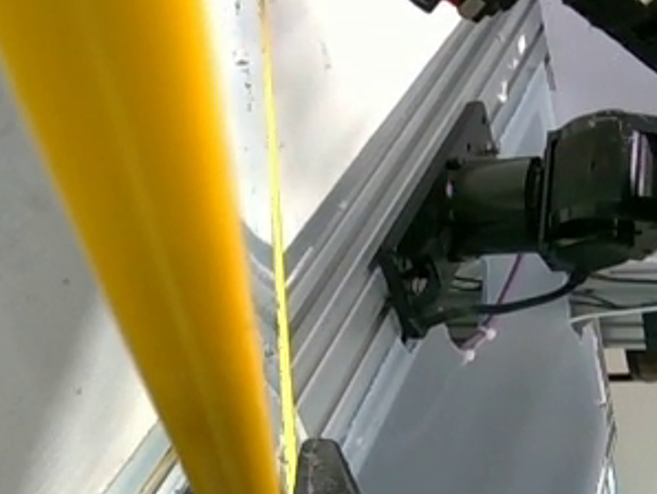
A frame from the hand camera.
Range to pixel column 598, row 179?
Roughly 19.6 in.
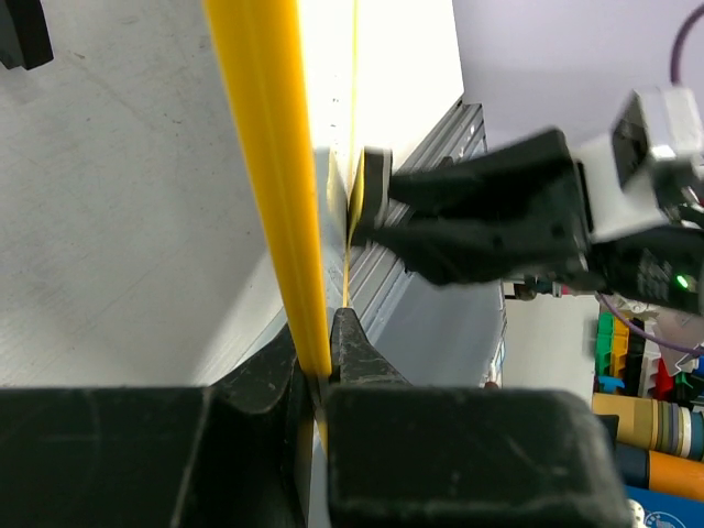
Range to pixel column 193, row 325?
Roughly 10.5 in.
